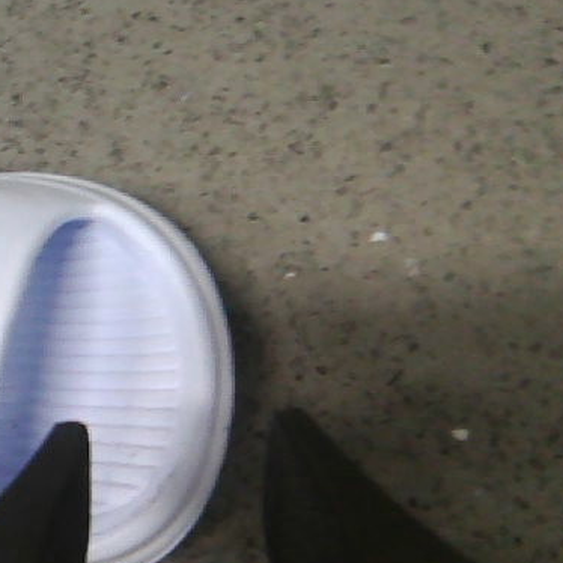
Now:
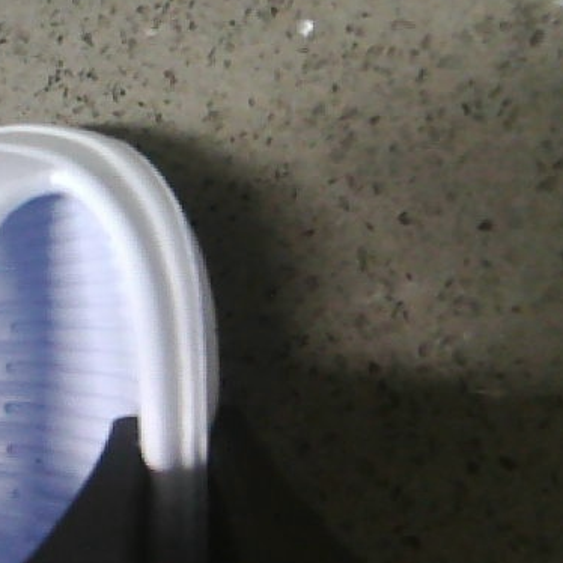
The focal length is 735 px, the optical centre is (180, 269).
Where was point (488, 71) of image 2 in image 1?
[309, 126]
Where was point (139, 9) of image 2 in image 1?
[61, 80]
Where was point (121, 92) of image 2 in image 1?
[44, 136]
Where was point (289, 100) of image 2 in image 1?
[176, 142]
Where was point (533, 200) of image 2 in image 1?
[340, 204]
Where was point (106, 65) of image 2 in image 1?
[32, 117]
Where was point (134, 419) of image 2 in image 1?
moved
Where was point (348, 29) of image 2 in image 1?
[217, 98]
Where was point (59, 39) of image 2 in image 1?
out of view
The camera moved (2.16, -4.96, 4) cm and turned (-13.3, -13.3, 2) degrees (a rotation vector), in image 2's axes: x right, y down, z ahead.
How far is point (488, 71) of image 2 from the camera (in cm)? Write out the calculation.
Match in image 1: (309, 126)
Lens distortion: small
With the camera's turn undone = (309, 126) rotated by (13.3, 13.3, -2) degrees = (506, -91)
Disparity in y = -91 − 71 = -162 px
Pixels from centre = -91 − 269 = -360 px
Depth = (focal length × move down − pixels from centre × move ahead) / disparity = (735 × (-4.96) − (-360) × 4) / (-162) = (-3645.6 − (-1440)) / (-162) = -2205.6 / (-162) = 13.6 cm
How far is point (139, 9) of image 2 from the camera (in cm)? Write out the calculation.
Match in image 1: (61, 80)
Lens distortion: small
With the camera's turn undone = (61, 80) rotated by (13.3, 13.3, -2) degrees = (220, -112)
Disparity in y = -112 − 9 = -121 px
Pixels from centre = -112 − 269 = -381 px
Depth = (focal length × move down − pixels from centre × move ahead) / disparity = (735 × (-4.96) − (-381) × 4) / (-121) = (-3645.6 − (-1524)) / (-121) = -2121.6 / (-121) = 17.5 cm
